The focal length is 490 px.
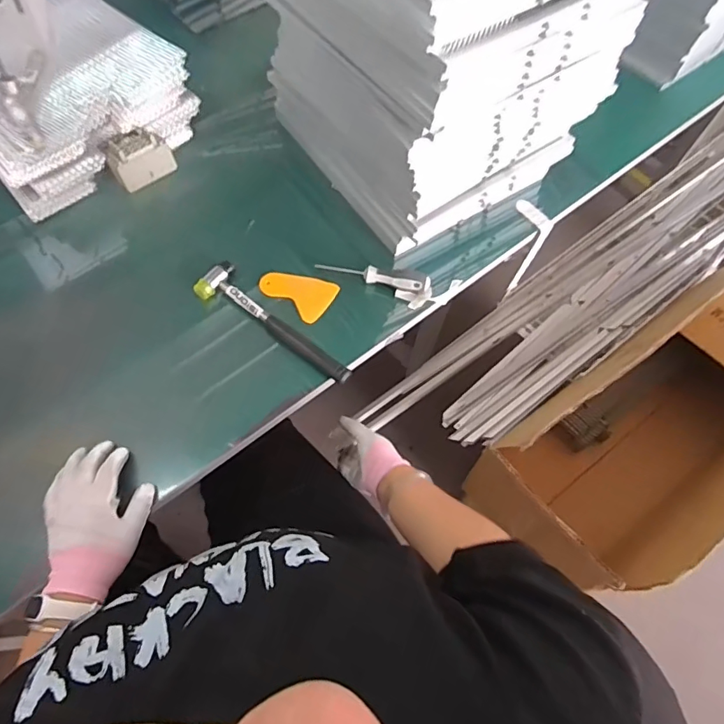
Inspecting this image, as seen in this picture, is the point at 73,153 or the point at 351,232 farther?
the point at 351,232

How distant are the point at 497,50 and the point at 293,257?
682 millimetres

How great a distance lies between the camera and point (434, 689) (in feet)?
0.809

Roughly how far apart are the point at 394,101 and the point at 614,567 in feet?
2.388

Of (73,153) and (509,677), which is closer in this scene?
(509,677)

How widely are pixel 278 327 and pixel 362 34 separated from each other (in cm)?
32.5

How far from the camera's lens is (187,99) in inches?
30.66

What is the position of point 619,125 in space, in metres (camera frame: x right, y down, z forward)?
(0.412, -0.377, 0.870)

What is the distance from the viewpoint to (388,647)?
0.267 m

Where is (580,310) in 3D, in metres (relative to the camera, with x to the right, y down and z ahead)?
(0.383, -0.084, 0.918)

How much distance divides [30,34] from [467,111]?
0.375 meters

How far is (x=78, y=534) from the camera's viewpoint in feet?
1.565

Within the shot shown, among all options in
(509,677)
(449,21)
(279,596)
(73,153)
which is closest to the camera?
(509,677)

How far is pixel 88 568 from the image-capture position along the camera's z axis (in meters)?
0.473

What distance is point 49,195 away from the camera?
0.706m

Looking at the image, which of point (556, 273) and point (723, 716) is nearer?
point (556, 273)

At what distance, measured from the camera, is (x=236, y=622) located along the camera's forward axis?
0.923ft

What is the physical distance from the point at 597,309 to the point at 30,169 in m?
0.918

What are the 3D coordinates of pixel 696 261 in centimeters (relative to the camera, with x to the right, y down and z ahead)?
(59.6, -17.3, 95.5)

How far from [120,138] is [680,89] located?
91.8 centimetres

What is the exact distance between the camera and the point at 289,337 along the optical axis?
64.1cm

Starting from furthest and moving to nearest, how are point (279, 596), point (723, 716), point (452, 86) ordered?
point (723, 716), point (452, 86), point (279, 596)

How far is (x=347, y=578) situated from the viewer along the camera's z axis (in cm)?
29.5
